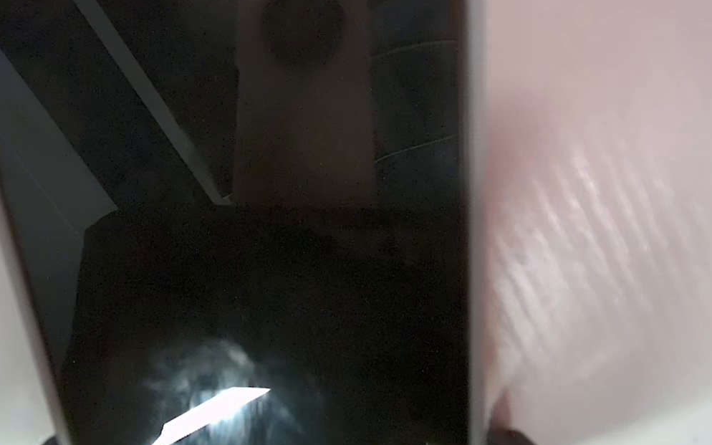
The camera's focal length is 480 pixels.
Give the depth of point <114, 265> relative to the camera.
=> About 7 centimetres
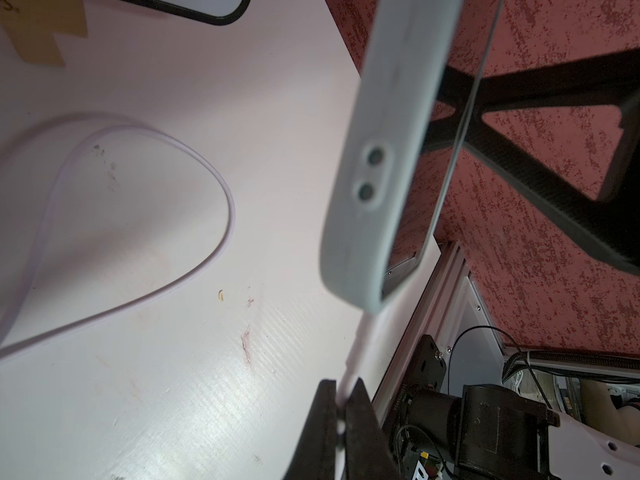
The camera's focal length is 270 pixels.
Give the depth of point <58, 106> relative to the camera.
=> About 18 centimetres
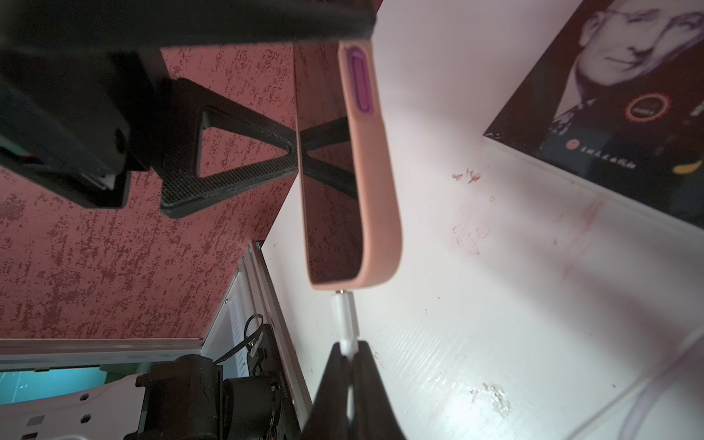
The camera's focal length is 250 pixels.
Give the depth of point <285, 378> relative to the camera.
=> About 32 centimetres
